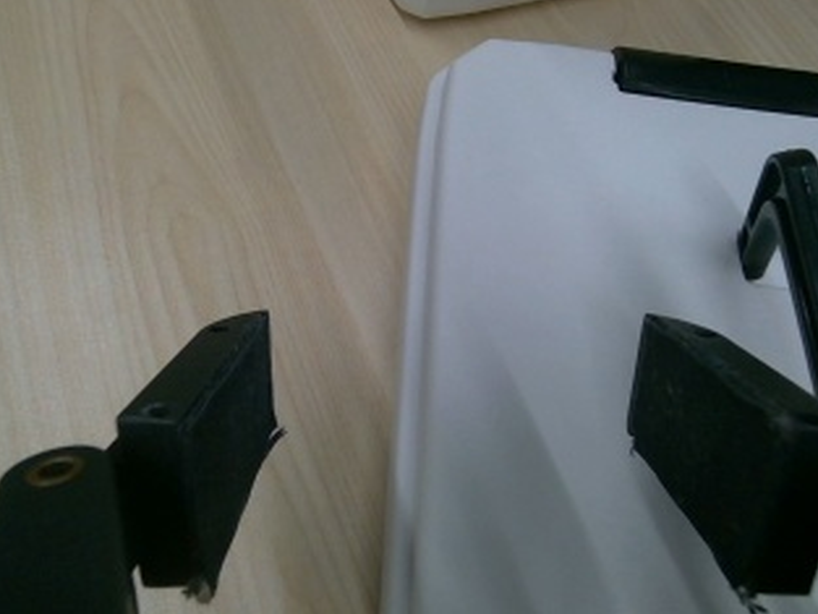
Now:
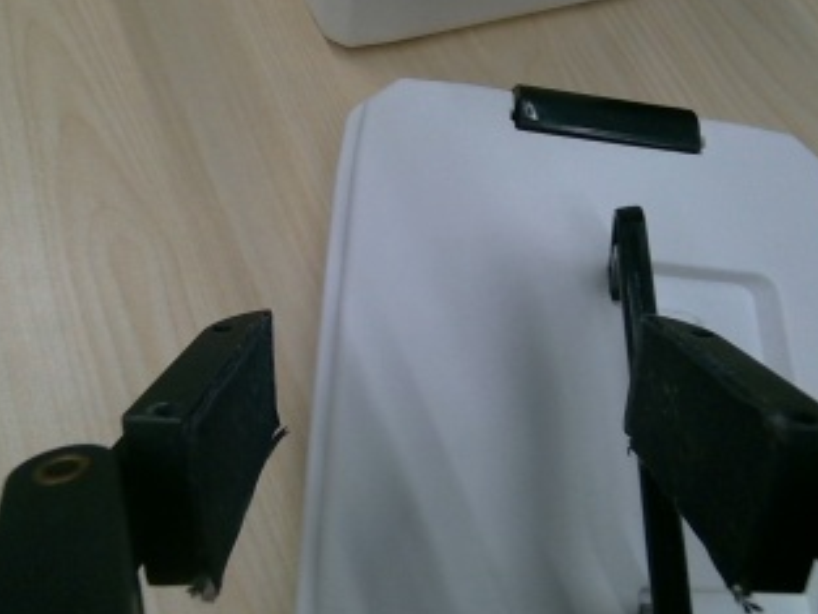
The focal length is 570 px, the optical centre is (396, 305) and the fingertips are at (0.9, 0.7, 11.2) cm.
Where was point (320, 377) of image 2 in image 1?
[407, 366]
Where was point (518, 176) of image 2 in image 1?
[626, 141]
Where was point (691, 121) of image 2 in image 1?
out of view
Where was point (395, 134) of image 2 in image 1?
[486, 96]
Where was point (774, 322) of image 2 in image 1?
out of view
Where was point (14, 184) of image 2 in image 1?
[71, 157]
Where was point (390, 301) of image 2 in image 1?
[488, 277]
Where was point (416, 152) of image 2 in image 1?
[510, 115]
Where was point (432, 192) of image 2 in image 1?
[530, 157]
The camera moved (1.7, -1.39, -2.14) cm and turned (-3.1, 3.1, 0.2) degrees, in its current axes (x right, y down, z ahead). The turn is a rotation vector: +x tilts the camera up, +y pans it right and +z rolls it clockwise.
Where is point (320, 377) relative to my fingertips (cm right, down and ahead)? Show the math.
Match in image 1: (407, 366)
Lens distortion: small
Without the rotation = (407, 366) rotated by (3.1, -3.1, -0.2) degrees = (376, 335)
Disparity in x = 376 − 320 = 56 px
Pixels from centre = 376 − 396 = -20 px
Depth = (focal length × move right − pixels from centre × move ahead) ÷ disparity = (570 × 1.7 − (-20) × (-2.14)) ÷ 56 = (969 − 42.8) ÷ 56 = 926.2 ÷ 56 = 16.5 cm
Right of the camera = (x − centre x) × depth ÷ focal length = (320 − 396) × 16.5 ÷ 570 = -2.2 cm
Down from the camera = (y − centre y) × depth ÷ focal length = (377 − 305) × 16.5 ÷ 570 = 2.1 cm
Offset = (right, down, depth) − fingertips = (-2.2, 2.1, 16.5) − (0.9, 0.7, 11.2) = (-3.1, 1.4, 5.3) cm
Would closing now pinch that exact spot? no
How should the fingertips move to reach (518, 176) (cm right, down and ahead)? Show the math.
Match in image 1: (626, 141)
Lens distortion: small
Without the rotation = (626, 141) rotated by (3.1, -3.1, -0.2) degrees = (594, 110)
Disparity in x = 594 − 518 = 76 px
Pixels from centre = 594 − 396 = 198 px
Depth = (focal length × move right − pixels from centre × move ahead) ÷ disparity = (570 × 1.7 − 198 × (-2.14)) ÷ 76 = (969 − (-423.72)) ÷ 76 = 1392.72 ÷ 76 = 18.3 cm
Right of the camera = (x − centre x) × depth ÷ focal length = (518 − 396) × 18.3 ÷ 570 = 3.9 cm
Down from the camera = (y − centre y) × depth ÷ focal length = (176 − 305) × 18.3 ÷ 570 = -4.1 cm
Offset = (right, down, depth) − fingertips = (3.9, -4.1, 18.3) − (0.9, 0.7, 11.2) = (3.0, -4.8, 7.1) cm
Would closing now pinch that exact spot? no
